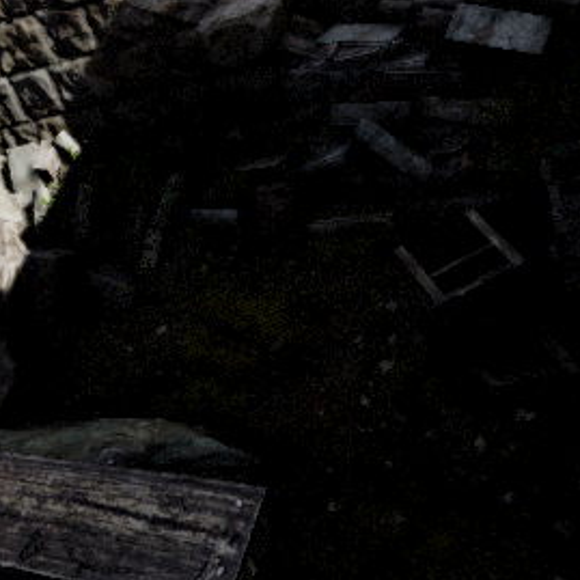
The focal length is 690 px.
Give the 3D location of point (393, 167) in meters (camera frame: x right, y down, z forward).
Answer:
(0.75, -0.91, 5.75)

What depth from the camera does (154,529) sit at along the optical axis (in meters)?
1.77

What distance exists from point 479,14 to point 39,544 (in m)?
5.49

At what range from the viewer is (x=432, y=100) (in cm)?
575

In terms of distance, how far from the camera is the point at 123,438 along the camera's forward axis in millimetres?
4414

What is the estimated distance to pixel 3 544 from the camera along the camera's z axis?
71.6 inches

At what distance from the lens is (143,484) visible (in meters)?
1.90

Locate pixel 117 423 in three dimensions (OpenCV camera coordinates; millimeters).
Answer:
(-1241, 964, 4697)

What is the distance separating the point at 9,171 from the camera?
7391mm

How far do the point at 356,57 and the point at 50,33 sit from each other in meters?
2.81

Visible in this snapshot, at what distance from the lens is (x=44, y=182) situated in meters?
7.25

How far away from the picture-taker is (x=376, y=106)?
5.92 metres

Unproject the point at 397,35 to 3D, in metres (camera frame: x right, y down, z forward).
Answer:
(0.82, -2.06, 6.29)

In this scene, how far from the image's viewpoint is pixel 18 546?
181cm
